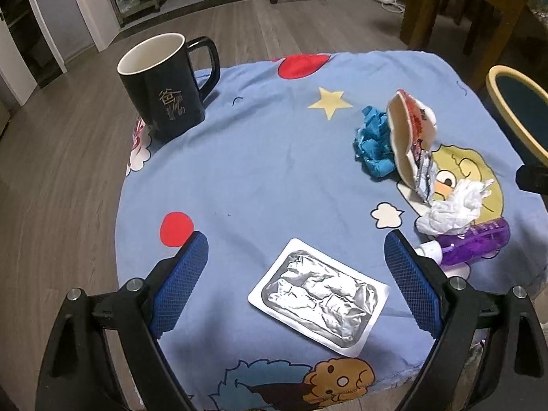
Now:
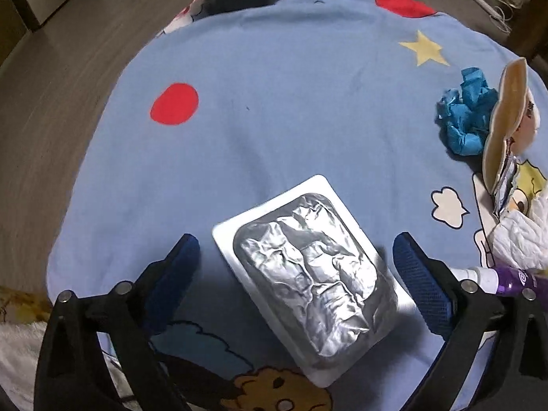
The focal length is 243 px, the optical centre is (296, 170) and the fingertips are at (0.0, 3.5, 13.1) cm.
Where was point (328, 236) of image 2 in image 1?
[314, 272]
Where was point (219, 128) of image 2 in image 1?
[216, 235]
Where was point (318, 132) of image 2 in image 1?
[279, 210]
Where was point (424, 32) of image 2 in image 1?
[324, 86]
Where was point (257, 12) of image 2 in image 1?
[197, 130]
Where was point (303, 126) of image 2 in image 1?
[268, 211]
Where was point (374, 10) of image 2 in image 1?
[280, 86]
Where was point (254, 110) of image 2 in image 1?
[233, 214]
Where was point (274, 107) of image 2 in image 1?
[244, 206]
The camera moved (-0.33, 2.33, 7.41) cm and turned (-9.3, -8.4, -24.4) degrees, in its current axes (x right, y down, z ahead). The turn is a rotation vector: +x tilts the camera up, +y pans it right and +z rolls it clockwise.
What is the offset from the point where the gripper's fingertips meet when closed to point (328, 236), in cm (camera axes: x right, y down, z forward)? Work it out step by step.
Same point in image 1: (314, 272)
Lens distortion: too large to triangulate
Depth ≈ 11.7 cm
Right of the camera = (x − centre x) × depth / focal length = (328 − 296) × 11.7 / 243 = 1.5 cm
Down from the camera = (y − centre y) × depth / focal length = (236 − 170) × 11.7 / 243 = 3.2 cm
From the fingertips = (right, down, depth) − fingertips = (1.5, 3.2, 11.7) − (0.0, 3.5, 13.1) = (1.5, -0.3, -1.4) cm
Would closing now pinch that exact spot? yes
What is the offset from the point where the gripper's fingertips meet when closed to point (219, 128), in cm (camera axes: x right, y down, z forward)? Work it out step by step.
Same point in image 1: (216, 235)
Lens distortion: too large to triangulate
Depth ≈ 14.9 cm
Right of the camera ≈ -4.9 cm
Down from the camera ≈ -2.7 cm
From the fingertips = (right, down, depth) − fingertips = (-4.9, -2.7, 14.9) − (0.0, 3.5, 13.1) = (-4.9, -6.2, 1.8) cm
Would closing now pinch that exact spot? no
